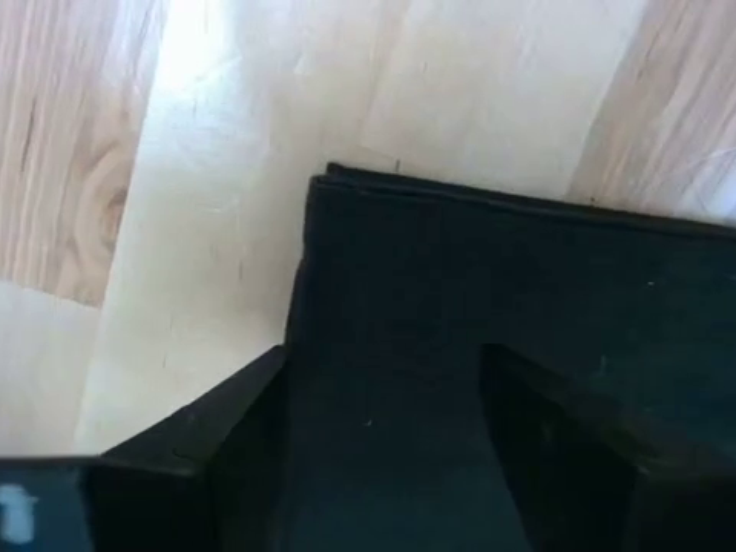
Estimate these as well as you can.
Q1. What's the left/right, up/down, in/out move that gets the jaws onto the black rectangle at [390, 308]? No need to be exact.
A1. Left: 0.00 m, up: 0.01 m, forward: 0.01 m

